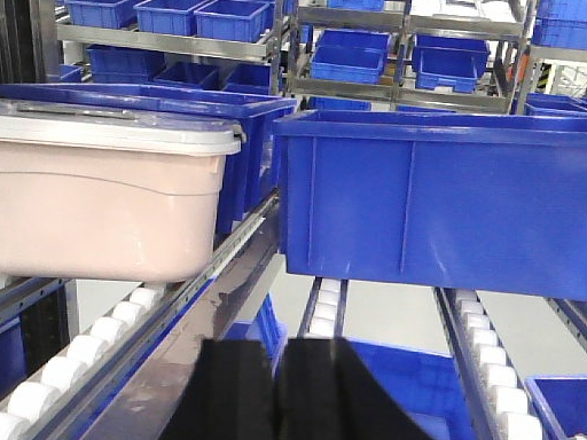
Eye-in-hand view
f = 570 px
Find the distance between the white bin near (x=64, y=195) and the camera.
[A] 13.7 centimeters
[B] 93.2 centimeters
[C] 49.2 centimeters
[D] 26.0 centimeters
=> [C] 49.2 centimeters
Judging from the image, how far is the large blue bin near (x=452, y=195) from the white bin near (x=64, y=195)?
[A] 17.2 centimeters
[B] 37.2 centimeters
[C] 80.3 centimeters
=> [B] 37.2 centimeters
How far off is the large blue bin near (x=452, y=195) from whoever took this picture?
[A] 95.6 centimeters
[B] 58.0 centimeters
[C] 157.5 centimeters
=> [B] 58.0 centimeters
the spot at (x=329, y=163) vs the spot at (x=439, y=362), which is further away
[A] the spot at (x=329, y=163)
[B] the spot at (x=439, y=362)
=> [B] the spot at (x=439, y=362)
What's the depth to the spot at (x=448, y=143)?
[A] 79.3 centimeters
[B] 111.6 centimeters
[C] 40.1 centimeters
[D] 56.4 centimeters
=> [D] 56.4 centimeters
